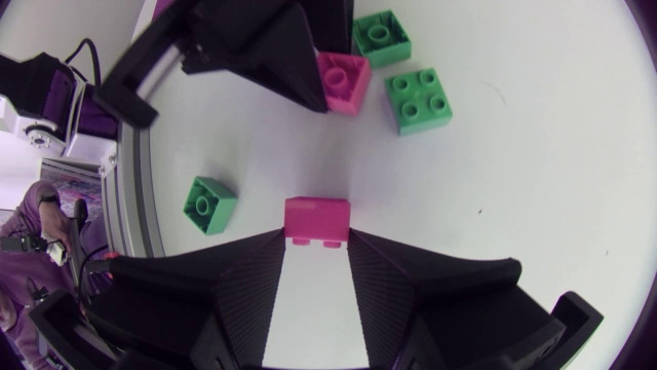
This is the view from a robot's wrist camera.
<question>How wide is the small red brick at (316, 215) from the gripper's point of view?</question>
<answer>0.8 inches</answer>
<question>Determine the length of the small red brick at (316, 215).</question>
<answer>1.2 inches</answer>
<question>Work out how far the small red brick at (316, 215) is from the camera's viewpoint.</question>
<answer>4.2 inches</answer>
